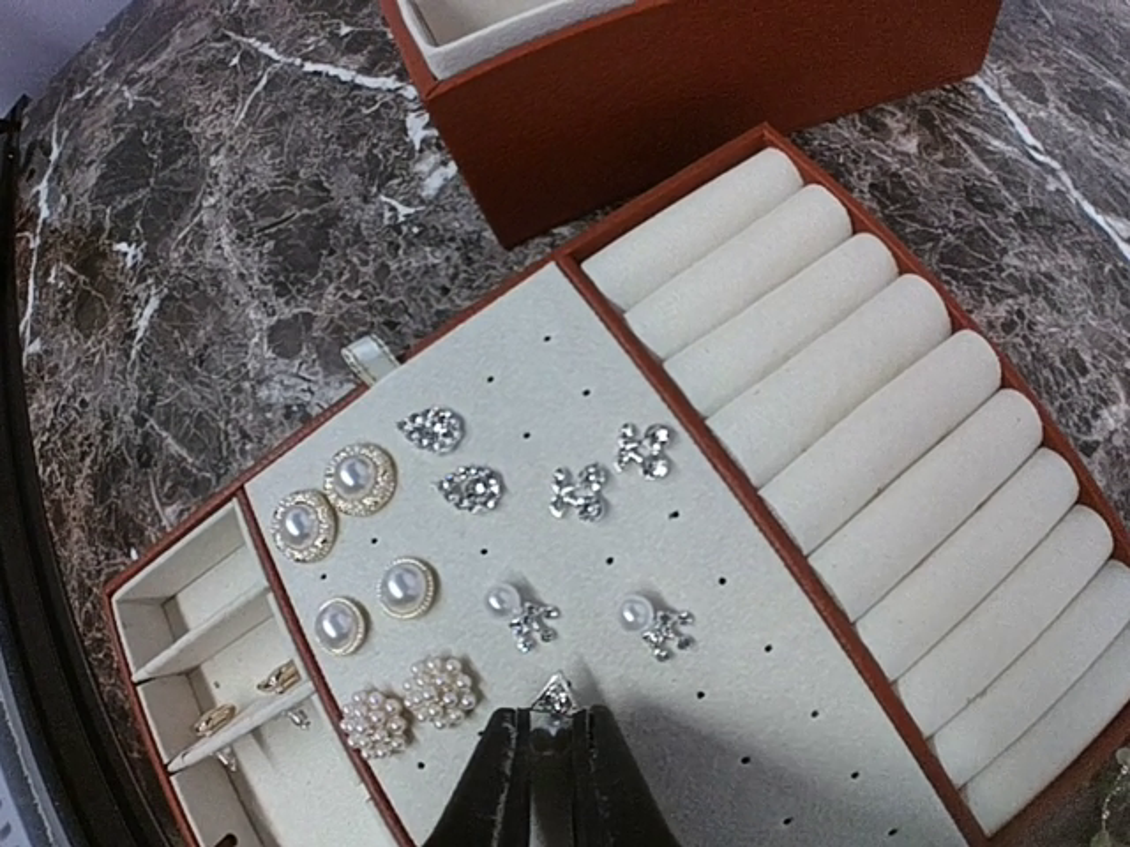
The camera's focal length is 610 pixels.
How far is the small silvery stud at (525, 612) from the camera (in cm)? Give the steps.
Actual size: about 1.4 cm
Edge pixels: (503, 583), (548, 642)
Apparent size = sqrt((548 - 503)^2 + (642 - 583)^2) = 74 px
Depth = focal length * actual size / apparent size = 610 * 1.4 / 74 = 11.5 cm
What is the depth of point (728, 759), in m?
0.088
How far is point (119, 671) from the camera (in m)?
0.148
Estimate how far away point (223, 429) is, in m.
0.164
